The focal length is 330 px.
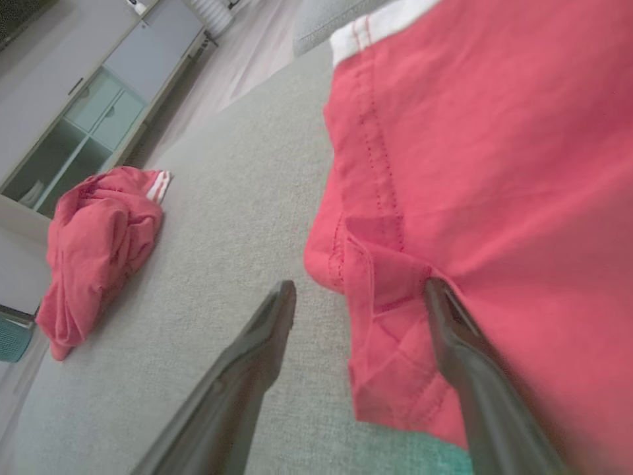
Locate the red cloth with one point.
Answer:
(559, 165)

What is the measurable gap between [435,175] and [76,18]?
3.223 m

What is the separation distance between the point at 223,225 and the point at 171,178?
0.189 meters

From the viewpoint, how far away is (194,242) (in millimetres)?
250

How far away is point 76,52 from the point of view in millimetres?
2391

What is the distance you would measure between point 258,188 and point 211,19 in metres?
3.428

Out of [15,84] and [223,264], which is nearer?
[223,264]

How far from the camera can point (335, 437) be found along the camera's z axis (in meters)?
0.109

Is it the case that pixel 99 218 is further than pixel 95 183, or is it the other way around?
pixel 95 183

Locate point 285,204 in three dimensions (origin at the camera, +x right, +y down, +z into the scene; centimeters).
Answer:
(-1.7, -1.8, 19.3)

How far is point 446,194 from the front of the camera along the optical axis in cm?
9.6

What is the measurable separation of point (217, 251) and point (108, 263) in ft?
0.336

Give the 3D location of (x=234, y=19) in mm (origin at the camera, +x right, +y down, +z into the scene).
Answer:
(-720, -1937, 3115)

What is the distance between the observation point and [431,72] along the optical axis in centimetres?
10.1

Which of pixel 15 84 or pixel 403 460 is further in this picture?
pixel 15 84

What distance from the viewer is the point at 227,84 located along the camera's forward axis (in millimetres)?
2040

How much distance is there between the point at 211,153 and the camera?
33.5 centimetres

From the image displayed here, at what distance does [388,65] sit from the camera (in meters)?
0.111
